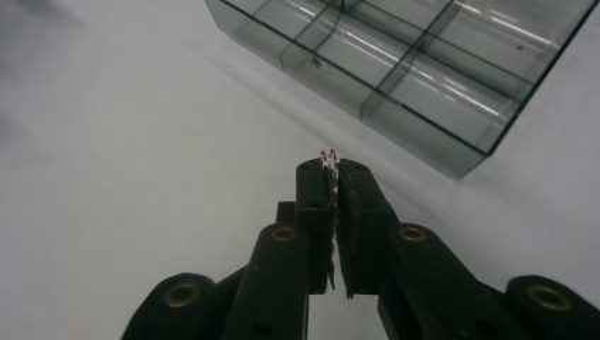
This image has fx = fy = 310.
Quick one: depth of the surface at (262, 70)?
21.0 cm
Which is further into the scene, the surface at (269, 54) or the surface at (572, 261)?
The surface at (269, 54)
Which is the far one, the surface at (183, 235) or the surface at (77, 31)?
The surface at (77, 31)
i need the depth for the surface at (514, 159)
17.0 cm
What depth would a depth sensor at the camera report for the surface at (415, 108)?
18.6 cm
